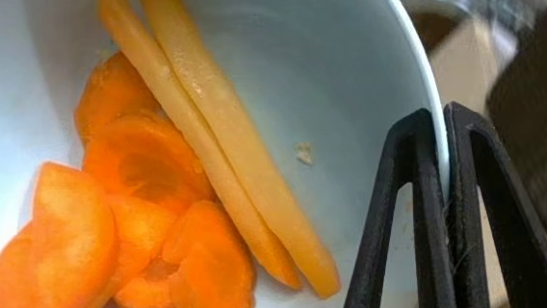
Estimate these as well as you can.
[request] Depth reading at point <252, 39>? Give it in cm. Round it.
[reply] 24 centimeters
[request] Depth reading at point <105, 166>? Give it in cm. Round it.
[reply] 24 centimeters
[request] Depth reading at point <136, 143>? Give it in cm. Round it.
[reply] 23 centimeters
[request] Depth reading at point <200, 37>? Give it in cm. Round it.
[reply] 23 centimeters
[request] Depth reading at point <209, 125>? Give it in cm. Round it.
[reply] 22 centimeters
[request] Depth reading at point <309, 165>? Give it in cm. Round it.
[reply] 23 centimeters
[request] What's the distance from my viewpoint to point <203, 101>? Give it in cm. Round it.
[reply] 22 centimeters
